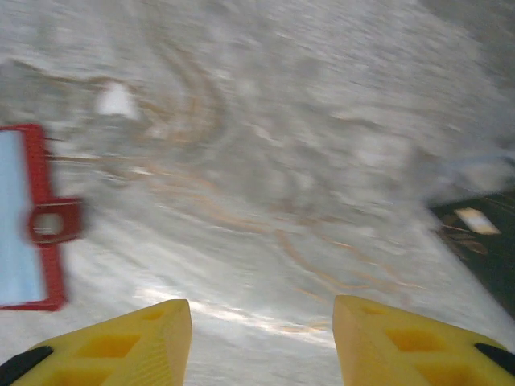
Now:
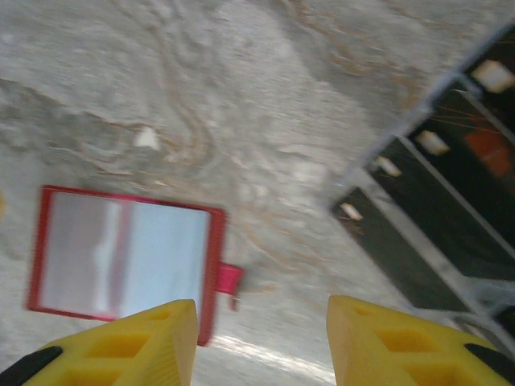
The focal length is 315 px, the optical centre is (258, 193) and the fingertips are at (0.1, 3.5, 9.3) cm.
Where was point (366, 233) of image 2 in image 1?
[489, 253]
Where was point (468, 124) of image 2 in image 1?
out of view
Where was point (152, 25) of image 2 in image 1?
out of view
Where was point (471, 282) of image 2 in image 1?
out of view
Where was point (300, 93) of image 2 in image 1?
[368, 19]
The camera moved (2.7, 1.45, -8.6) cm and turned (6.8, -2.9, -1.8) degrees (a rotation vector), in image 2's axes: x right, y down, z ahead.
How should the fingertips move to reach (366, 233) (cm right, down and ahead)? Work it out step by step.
Same point in image 1: (489, 253)
Lens distortion: small
Corrected for the turn = (489, 253) rotated by (-6.8, 2.9, 1.8) degrees = (520, 304)
Parallax in x = 520 - 366 = 154 px
Pixels from centre = 520 - 258 = 262 px
Depth = (focal length * move right - pixels from centre * move ahead) / parallax = (315 * 2.7 - 262 * (-8.6)) / 154 = (850.5 - (-2253.2)) / 154 = 3103.7 / 154 = 20.2 cm
Right of the camera = (x - centre x) * depth / focal length = (366 - 258) * 20.2 / 315 = 6.9 cm
Down from the camera = (y - centre y) * depth / focal length = (233 - 193) * 20.2 / 315 = 2.6 cm
Offset = (right, down, depth) - fingertips = (6.9, 2.6, 20.2) - (0.1, 3.5, 9.3) = (6.8, -0.9, 10.9) cm
Between the fingers? no
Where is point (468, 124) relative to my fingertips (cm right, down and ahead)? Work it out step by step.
Same point in image 1: out of view, so can't triangulate
Depth by eye ~ 12.9 cm
Right of the camera = (x - centre x) * depth / focal length = (468 - 258) * 12.9 / 315 = 8.6 cm
Down from the camera = (y - centre y) * depth / focal length = (124 - 193) * 12.9 / 315 = -2.8 cm
Offset = (right, down, depth) - fingertips = (8.6, -2.8, 12.9) - (0.1, 3.5, 9.3) = (8.5, -6.3, 3.6) cm
Between the fingers? no
